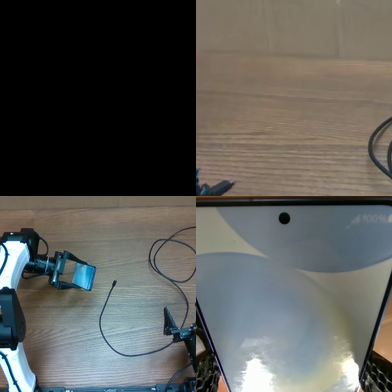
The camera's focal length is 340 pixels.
Q: Based on this photo, what's the distance between the surface at <258, 68> and the surface at <311, 82>? (in meters)
A: Roughly 0.124m in a straight line.
Q: Which is at less depth: the surface at <256, 72> or the surface at <207, 127>?
A: Pretty sure it's the surface at <207, 127>.
Q: Does the camera see the surface at <376, 96> from a shorter distance than the surface at <258, 68>?
A: yes
Q: I'd like to know the distance between the surface at <376, 96> and the surface at <207, 127>. (in meters)
A: I'd say 0.244m.
Q: Camera-to-surface at <311, 82> range? (in meters)
A: Maybe 0.572m.
Q: What distance is the surface at <250, 89> from the camera at? (in meters)
A: Close to 0.578m.
Q: How far from the surface at <271, 86> is the surface at <256, 72>? (in meters)
A: Somewhere around 0.067m.
Q: Work out how far the surface at <271, 86> is from the camera's viewpoint. (in meters)
A: Looks like 0.581m.
